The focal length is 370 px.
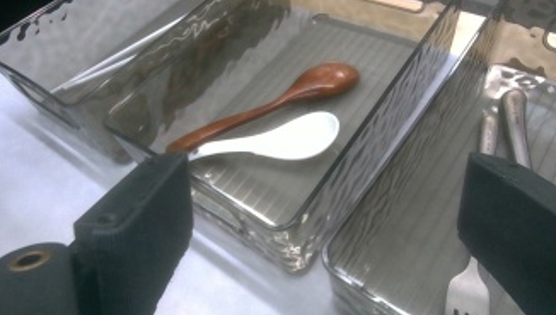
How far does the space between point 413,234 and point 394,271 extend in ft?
0.096

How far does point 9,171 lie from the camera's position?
0.342 metres

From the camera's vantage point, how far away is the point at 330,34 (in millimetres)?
386

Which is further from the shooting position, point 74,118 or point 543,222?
point 74,118

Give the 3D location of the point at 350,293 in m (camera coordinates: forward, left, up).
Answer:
(0.183, -0.036, -0.067)

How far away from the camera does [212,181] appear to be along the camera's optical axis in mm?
298

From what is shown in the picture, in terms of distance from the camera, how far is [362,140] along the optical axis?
0.220m

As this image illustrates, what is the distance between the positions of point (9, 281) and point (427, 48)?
0.271 m

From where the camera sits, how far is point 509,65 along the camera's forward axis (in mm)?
317

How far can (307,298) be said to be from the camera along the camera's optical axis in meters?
0.236

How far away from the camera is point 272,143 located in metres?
0.290

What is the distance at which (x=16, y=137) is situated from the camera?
368mm

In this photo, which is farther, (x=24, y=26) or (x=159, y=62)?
(x=24, y=26)

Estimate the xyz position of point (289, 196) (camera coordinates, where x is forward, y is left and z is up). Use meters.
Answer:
(0.279, -0.009, -0.029)

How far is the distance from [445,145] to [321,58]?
0.490ft

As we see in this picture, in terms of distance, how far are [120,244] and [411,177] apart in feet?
0.795

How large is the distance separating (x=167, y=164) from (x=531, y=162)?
0.907 feet

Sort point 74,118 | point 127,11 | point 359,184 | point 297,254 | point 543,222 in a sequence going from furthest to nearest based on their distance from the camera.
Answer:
point 127,11, point 74,118, point 359,184, point 297,254, point 543,222

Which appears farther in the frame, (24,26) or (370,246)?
(24,26)

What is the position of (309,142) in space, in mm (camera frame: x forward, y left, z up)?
(281, -24, 12)

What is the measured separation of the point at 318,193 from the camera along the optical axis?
0.626 ft

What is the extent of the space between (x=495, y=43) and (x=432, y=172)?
0.448 ft

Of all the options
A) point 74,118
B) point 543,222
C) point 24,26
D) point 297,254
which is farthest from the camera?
point 24,26
